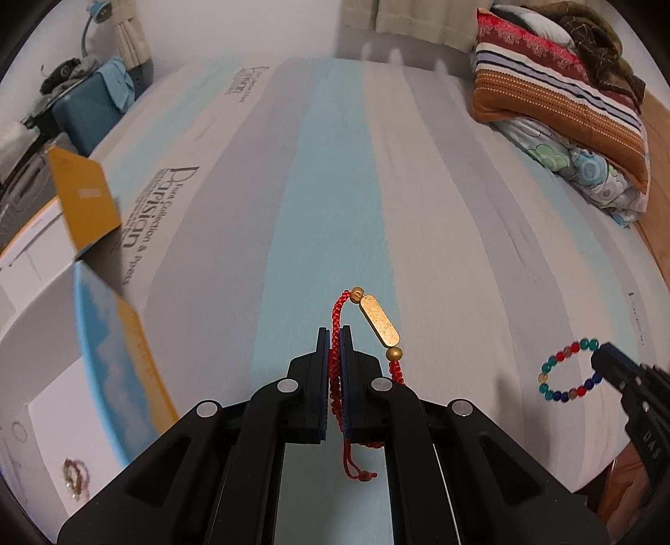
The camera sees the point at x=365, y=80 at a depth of six hundred thirty-eight millimetres.
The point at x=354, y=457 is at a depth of one hundred ninety-four millimetres.
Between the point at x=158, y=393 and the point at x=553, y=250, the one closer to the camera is the point at x=158, y=393.
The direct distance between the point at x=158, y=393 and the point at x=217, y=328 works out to ninety-seven millimetres.
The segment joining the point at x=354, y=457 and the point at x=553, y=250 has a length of four hundred seventy-one millimetres.
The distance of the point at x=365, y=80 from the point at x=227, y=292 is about seven hundred sixty-five millimetres.
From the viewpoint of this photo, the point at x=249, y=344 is two hundred forty-three millimetres away.
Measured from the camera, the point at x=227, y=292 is two hundred seventy-two millimetres away.
